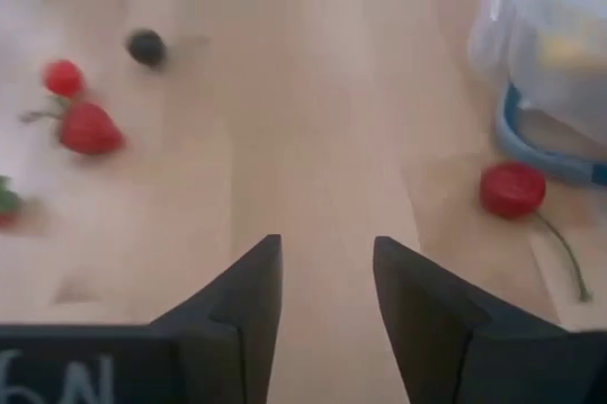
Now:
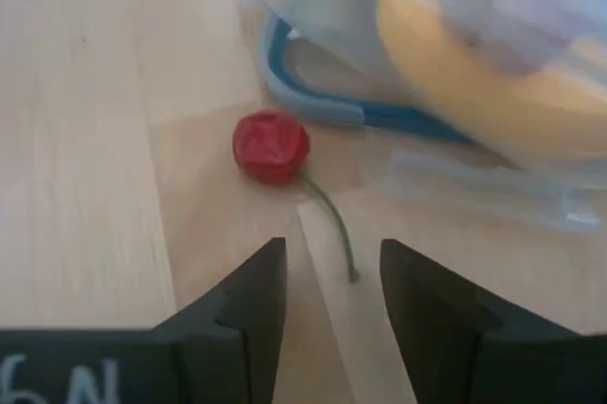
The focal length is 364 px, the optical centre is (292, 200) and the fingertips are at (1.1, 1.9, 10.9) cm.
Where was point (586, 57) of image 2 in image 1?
out of view
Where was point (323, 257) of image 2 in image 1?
[555, 280]
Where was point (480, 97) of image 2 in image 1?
out of view
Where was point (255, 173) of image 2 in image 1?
[498, 209]
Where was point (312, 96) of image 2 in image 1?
[545, 153]
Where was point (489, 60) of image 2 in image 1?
out of view
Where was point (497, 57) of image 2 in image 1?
out of view
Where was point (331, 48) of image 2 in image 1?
[563, 118]
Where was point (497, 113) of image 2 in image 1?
out of view
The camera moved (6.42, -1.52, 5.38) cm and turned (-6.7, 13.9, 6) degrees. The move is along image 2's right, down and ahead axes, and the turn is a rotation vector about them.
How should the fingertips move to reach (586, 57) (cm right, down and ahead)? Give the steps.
Same point in image 1: out of view, so can't triangulate
Depth by eye ≈ 10.0 cm
Right of the camera ≈ 8.2 cm
Down from the camera ≈ -4.0 cm
From the fingertips = (right, down, depth) - fingertips = (8.2, -4.0, 10.0) - (1.1, 1.9, 10.9) = (7.1, -5.9, -0.9) cm
Between the fingers? no
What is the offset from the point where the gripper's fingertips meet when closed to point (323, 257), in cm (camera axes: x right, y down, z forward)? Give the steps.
Same point in image 1: (555, 280)
Lens distortion: small
With the camera's turn undone = (555, 280) rotated by (6.7, -13.9, -6) degrees = (440, 209)
Shift in x = 440 - 323 = 117 px
Pixels from centre = 440 - 292 = 148 px
Depth = (focal length · move right - pixels from centre · move ahead) / shift = (364 · 6.42 - 148 · 5.38) / 117 = (2336.88 - 796.24) / 117 = 1540.64 / 117 = 13.2 cm
Right of the camera = (x - centre x) · depth / focal length = (323 - 292) · 13.2 / 364 = 1.1 cm
Down from the camera = (y - centre y) · depth / focal length = (257 - 200) · 13.2 / 364 = 2.1 cm
From the fingertips = (right, down, depth) - fingertips = (1.1, 2.1, 13.2) - (1.1, 1.9, 10.9) = (0.0, 0.2, 2.3) cm
Between the fingers? no
